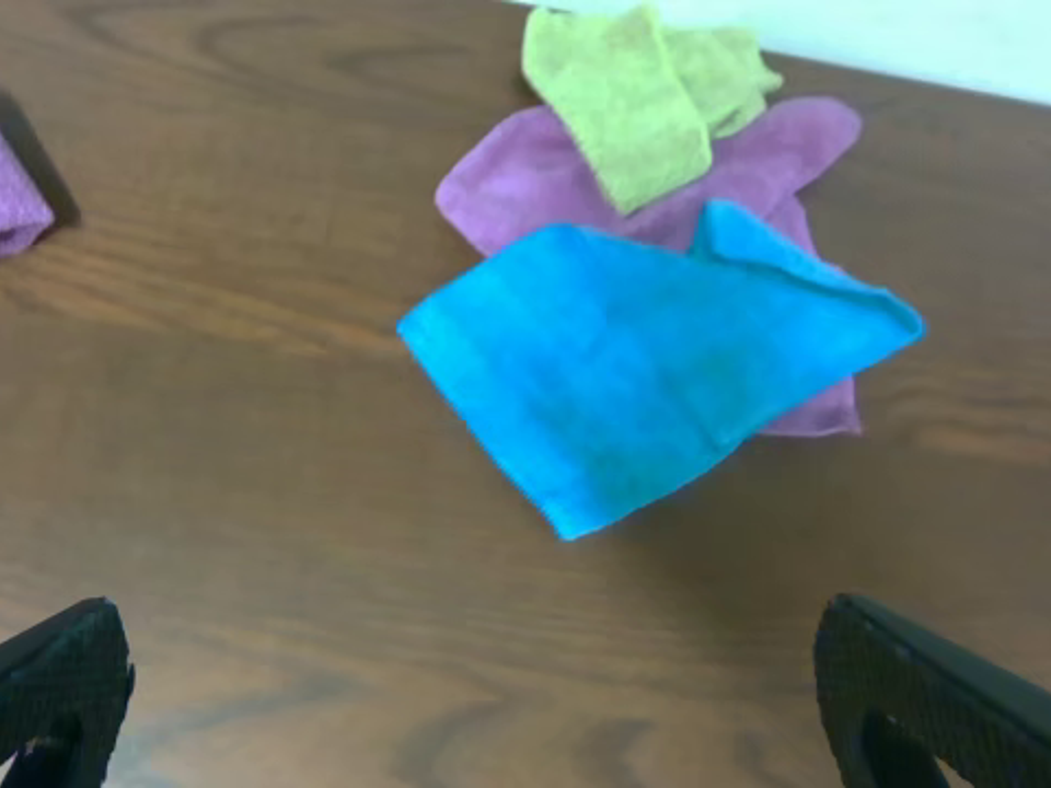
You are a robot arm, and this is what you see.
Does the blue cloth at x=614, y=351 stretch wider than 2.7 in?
Yep

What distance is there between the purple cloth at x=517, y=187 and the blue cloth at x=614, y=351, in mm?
135 mm

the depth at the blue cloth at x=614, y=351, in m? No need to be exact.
0.43 m

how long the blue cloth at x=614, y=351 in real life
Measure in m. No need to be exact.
0.23 m

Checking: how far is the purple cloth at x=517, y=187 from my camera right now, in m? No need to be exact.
0.48 m

